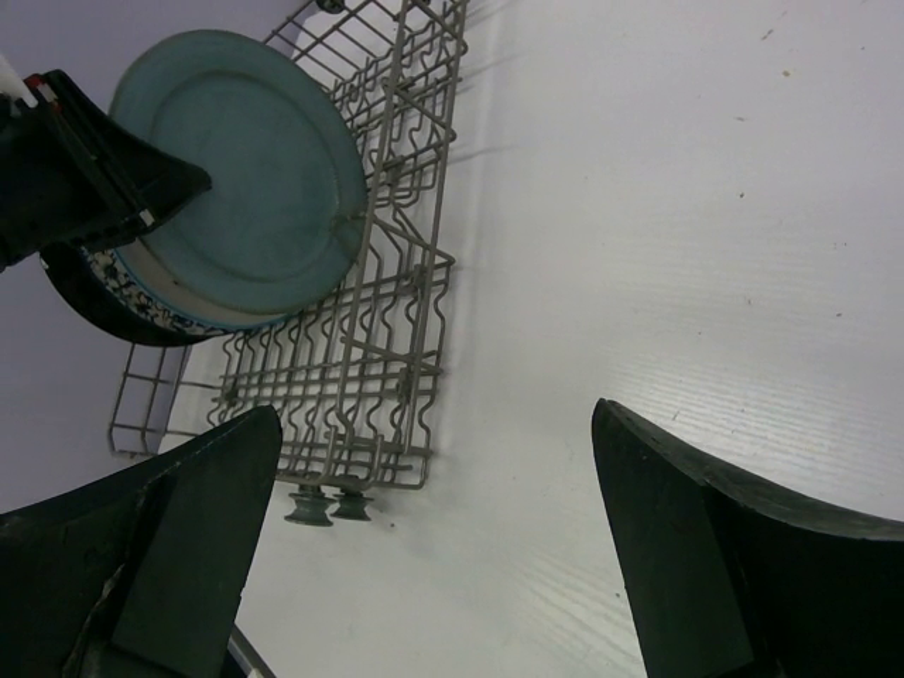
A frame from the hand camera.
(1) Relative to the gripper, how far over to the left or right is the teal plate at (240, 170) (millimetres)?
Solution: From here, 163 mm left.
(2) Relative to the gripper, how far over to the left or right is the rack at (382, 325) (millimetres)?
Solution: From here, 54 mm left.
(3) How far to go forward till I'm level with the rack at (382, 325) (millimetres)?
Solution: Roughly 228 mm ahead of the tips.
